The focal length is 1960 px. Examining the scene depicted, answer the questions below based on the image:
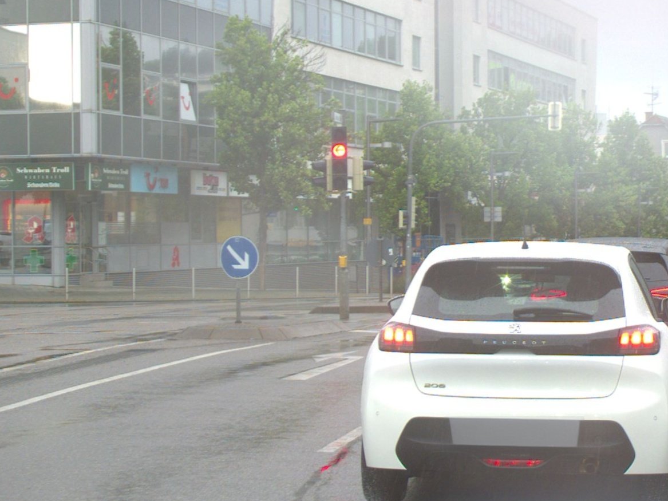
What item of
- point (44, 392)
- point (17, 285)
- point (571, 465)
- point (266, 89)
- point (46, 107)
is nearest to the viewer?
point (571, 465)

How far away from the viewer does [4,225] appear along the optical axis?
243 ft

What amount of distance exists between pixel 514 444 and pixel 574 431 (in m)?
0.31

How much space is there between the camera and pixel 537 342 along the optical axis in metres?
9.82

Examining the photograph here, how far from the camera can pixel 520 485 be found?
9810mm

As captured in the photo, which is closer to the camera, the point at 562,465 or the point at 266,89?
the point at 562,465

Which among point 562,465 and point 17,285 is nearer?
point 562,465

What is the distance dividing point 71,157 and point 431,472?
186ft

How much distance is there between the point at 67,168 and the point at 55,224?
258cm

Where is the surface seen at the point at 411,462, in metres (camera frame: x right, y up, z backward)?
(0.39, -1.07, -9.93)

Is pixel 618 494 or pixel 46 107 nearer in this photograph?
pixel 618 494

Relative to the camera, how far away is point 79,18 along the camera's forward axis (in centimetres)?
6404

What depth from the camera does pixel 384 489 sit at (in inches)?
392

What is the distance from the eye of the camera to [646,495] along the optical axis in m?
9.79

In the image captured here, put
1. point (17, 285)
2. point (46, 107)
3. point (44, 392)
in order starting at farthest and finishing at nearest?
1. point (46, 107)
2. point (17, 285)
3. point (44, 392)

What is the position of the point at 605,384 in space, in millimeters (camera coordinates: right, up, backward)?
(1365, -670, -9844)

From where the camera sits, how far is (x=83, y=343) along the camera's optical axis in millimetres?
24697

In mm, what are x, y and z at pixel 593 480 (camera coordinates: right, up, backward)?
(1324, -1163, -9958)

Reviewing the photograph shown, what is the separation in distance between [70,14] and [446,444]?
2200 inches

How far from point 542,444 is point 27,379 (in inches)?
402

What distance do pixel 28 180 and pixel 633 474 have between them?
5663 cm

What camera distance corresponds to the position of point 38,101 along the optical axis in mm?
80073

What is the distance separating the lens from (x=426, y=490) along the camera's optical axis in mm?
10023
